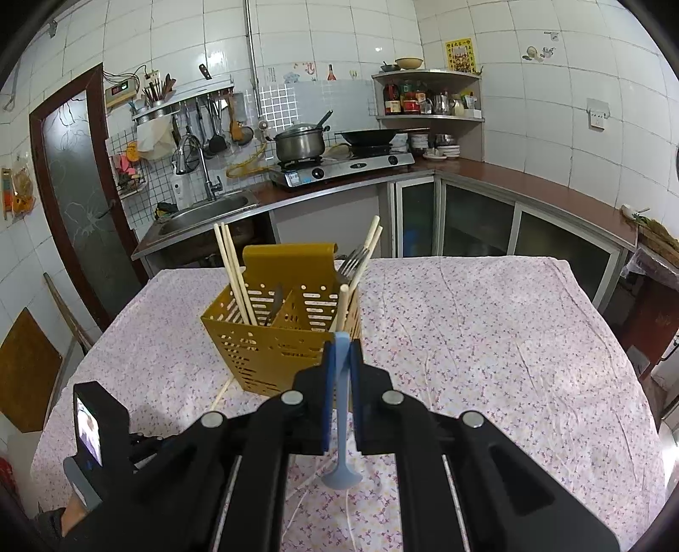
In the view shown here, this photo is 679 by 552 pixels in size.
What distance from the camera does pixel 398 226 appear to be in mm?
1355

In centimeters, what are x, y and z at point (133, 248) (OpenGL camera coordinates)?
(-128.5, 19.2, -124.2)

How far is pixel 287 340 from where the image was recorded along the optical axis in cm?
22.4

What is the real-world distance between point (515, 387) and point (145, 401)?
51.6 centimetres

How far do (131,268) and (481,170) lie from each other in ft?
7.40

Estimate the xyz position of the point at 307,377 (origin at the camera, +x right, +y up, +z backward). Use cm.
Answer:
(-1.2, -3.6, -9.1)

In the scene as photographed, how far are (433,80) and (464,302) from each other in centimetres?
176.2

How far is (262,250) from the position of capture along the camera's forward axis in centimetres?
27.6

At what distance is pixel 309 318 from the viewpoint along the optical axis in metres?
0.31

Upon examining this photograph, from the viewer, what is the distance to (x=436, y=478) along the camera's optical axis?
0.04 metres

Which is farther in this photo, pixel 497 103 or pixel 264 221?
pixel 497 103

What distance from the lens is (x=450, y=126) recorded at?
5.188 ft

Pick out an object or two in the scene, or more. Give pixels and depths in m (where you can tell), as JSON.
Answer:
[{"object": "sink", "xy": [204, 212], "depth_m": 1.097}, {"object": "fork", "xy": [344, 271], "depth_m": 0.259}, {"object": "caddy", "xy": [263, 353], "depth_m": 0.244}, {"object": "pale blue spoon", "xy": [342, 480]}, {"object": "table", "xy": [509, 340], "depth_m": 0.313}, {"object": "pot", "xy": [299, 145], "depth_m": 1.104}]

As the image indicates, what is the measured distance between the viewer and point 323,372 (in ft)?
0.30

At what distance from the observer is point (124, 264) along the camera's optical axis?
127.0 cm

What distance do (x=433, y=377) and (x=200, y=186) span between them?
1.49 metres

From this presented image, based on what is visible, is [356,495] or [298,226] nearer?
[356,495]

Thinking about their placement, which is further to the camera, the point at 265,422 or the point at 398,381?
the point at 398,381
